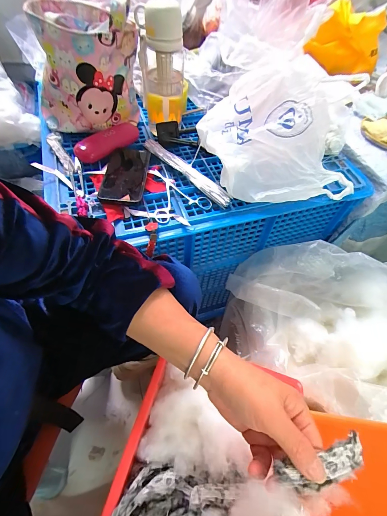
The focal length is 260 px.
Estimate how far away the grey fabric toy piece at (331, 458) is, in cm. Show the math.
Opposite edges: (275, 479), (362, 445)
Physical span ≈ 8.2 cm
Span in pixels = √((362 − 275)² + (479 − 445)²) = 93 px
Distance = focal length × physical span ÷ span in pixels = 260 × 8.2 ÷ 93 = 22.9 cm
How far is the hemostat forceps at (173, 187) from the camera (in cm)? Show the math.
Opposite edges: (151, 169), (208, 209)
Physical span ≈ 13.8 cm
Span in pixels = √((208 − 151)² + (209 − 169)²) = 70 px
Distance = focal length × physical span ÷ span in pixels = 260 × 13.8 ÷ 70 = 51.3 cm
